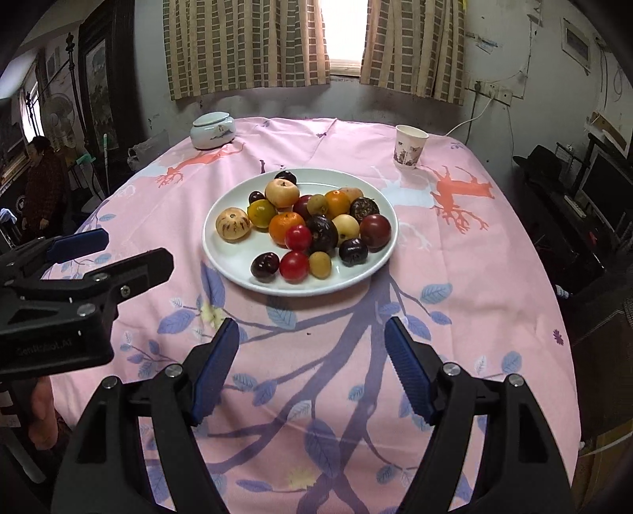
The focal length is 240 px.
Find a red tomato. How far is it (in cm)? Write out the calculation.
Pixel: (295, 265)
Edge pixels: (279, 264), (309, 269)
Size in pixels = √((309 − 279)² + (269 − 264)²) = 30 px
True size ≈ 3.2 cm
Distance from the camera = focal length × true size / size in pixels = 240 × 3.2 / 30 = 25.6 cm
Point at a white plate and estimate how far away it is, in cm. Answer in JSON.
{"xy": [232, 259], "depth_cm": 28.8}
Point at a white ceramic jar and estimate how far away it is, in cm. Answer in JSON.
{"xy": [214, 129], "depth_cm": 54.6}
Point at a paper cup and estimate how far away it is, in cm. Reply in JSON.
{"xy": [412, 140], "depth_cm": 41.5}
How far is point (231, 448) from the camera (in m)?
0.148
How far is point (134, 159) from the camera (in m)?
1.031
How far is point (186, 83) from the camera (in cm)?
95.7
